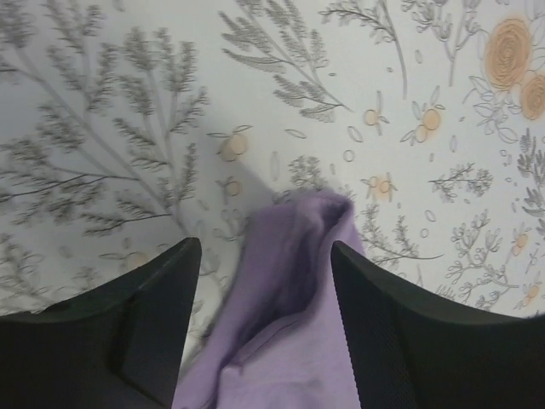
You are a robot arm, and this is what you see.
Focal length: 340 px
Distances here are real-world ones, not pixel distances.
- How far is it from the point at [301, 312] over to the point at [85, 112]?
- 13.6 centimeters
- Where along the depth axis is the point at [106, 345], counting from the camera?
- 6.7 centimeters
- Find the distance between the point at [501, 130] and the camera.
- 21.1 centimeters
- When you look at this photo, can you tell me which of the two, the point at [301, 312] or the point at [153, 166], is positioned farther away from the camera that took it?
- the point at [301, 312]
- How far does the camera sit from the point at [85, 112]?
- 12.7 centimeters
- I want to know how far the point at [127, 299] is from the camera.
- 8.0 centimeters
